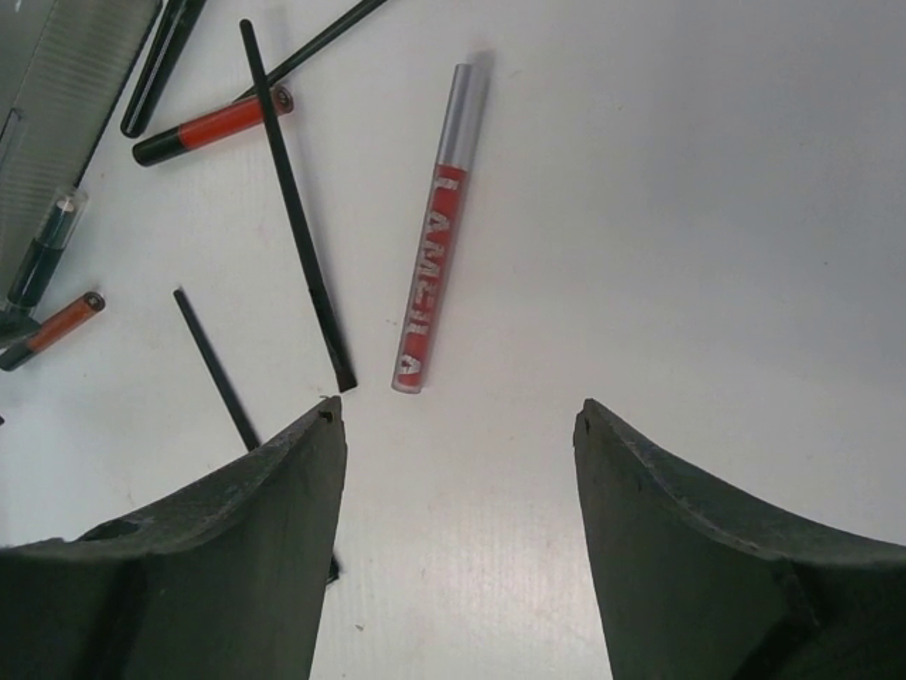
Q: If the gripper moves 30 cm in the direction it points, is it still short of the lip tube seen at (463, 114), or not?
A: no
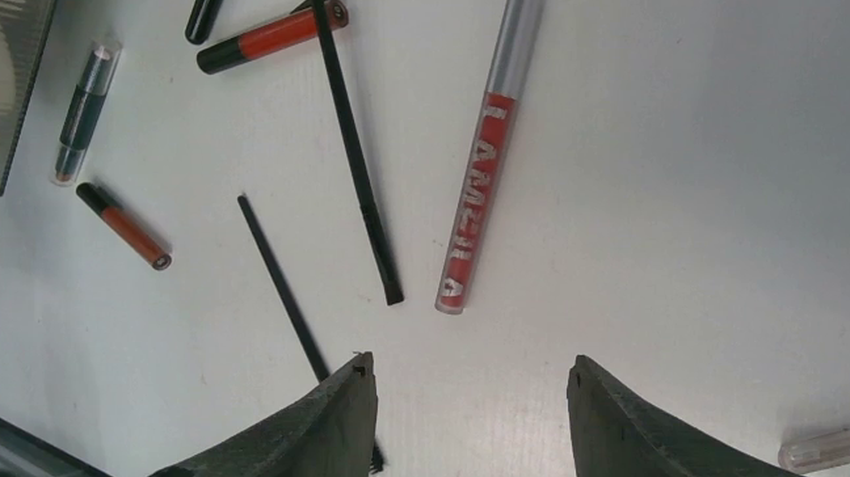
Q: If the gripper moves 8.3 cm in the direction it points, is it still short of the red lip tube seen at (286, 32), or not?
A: yes
